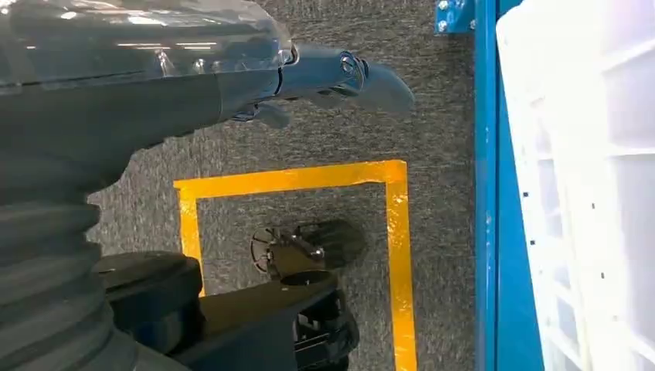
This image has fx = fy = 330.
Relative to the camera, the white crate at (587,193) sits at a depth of 19.6 centimeters.
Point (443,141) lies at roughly 44.2 centimeters from the camera.
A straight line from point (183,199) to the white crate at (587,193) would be 47.6 centimeters long.
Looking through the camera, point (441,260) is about 44.9 centimeters away.
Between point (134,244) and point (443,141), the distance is 47.8 centimeters.
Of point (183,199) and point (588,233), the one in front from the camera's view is point (588,233).
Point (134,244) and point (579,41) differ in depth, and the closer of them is point (579,41).
